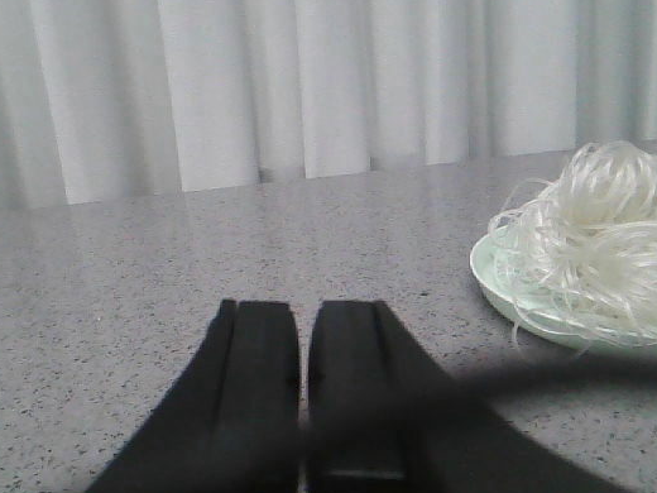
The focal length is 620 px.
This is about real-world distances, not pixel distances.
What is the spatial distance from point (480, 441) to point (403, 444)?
10 mm

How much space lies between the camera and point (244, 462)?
2.85 inches

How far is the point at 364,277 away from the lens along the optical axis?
1.439 feet

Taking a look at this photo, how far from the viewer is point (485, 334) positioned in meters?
0.35

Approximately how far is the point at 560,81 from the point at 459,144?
134 millimetres

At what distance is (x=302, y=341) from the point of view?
14.20 inches

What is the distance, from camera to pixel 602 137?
2.532 feet

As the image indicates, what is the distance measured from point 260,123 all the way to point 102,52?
0.20m

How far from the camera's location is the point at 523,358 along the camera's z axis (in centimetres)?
31.7

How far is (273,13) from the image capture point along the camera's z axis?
691mm

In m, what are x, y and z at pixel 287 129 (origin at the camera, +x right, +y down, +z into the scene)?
(-0.050, -0.141, 0.739)

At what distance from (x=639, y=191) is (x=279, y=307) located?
273 millimetres

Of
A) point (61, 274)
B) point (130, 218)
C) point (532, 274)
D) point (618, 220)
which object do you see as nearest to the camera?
point (618, 220)

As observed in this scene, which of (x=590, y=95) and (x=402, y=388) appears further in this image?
(x=590, y=95)

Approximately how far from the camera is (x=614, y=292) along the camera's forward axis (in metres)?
0.30

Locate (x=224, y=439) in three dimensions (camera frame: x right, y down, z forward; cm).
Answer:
(-1.2, 2.3, 7.5)

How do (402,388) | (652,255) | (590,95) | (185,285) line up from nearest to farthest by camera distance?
(402,388) < (652,255) < (185,285) < (590,95)

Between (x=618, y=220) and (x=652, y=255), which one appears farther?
(x=618, y=220)

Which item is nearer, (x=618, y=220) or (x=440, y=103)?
(x=618, y=220)

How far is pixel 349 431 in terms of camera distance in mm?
82

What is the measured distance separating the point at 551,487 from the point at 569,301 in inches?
10.84

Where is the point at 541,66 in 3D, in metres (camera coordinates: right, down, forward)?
(0.247, -0.209, 0.718)

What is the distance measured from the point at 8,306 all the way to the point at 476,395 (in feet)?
1.18
